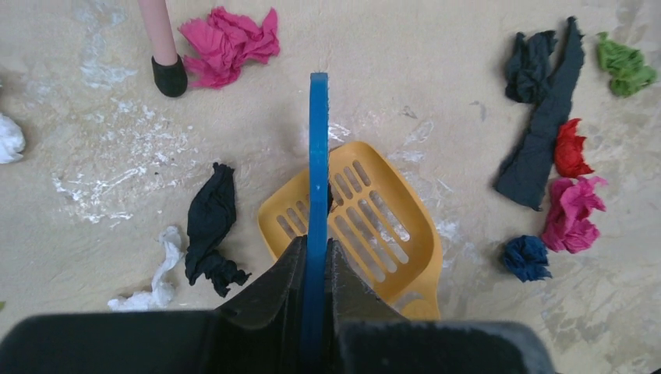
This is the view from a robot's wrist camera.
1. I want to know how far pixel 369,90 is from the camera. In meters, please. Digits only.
0.266
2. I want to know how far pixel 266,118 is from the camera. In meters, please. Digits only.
0.247
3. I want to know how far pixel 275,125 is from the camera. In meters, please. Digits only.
0.249
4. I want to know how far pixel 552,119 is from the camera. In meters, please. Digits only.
0.311
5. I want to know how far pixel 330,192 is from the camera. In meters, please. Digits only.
0.241
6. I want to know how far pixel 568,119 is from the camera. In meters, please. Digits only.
0.320
